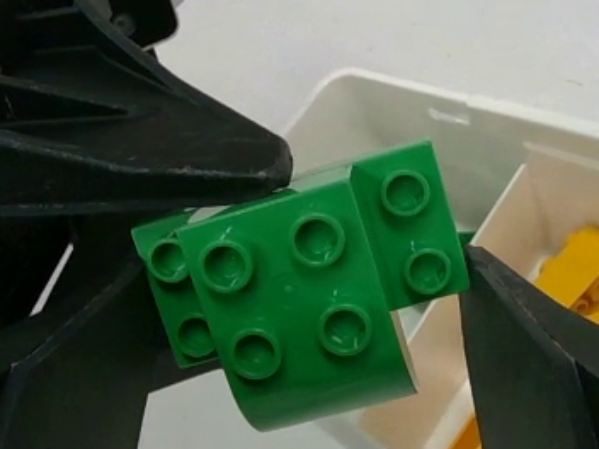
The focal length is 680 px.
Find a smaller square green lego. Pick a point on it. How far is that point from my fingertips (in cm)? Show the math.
Where the fingertips would meet: at (311, 266), depth ~ 14.9 cm
Smaller square green lego: at (159, 250), depth ~ 12.5 cm
Forward = object depth - fingertip depth = 12.5 - 14.9 = -2.4 cm
Right of the fingertips ~ -2.7 cm
Down from the fingertips ~ -0.6 cm
Distance = sqrt(forward**2 + right**2 + down**2) = sqrt((-2.4)**2 + (-2.7)**2 + (-0.6)**2) = 3.7 cm
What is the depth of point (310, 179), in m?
0.128
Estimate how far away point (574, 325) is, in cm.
9.8
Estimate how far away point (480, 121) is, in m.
0.280
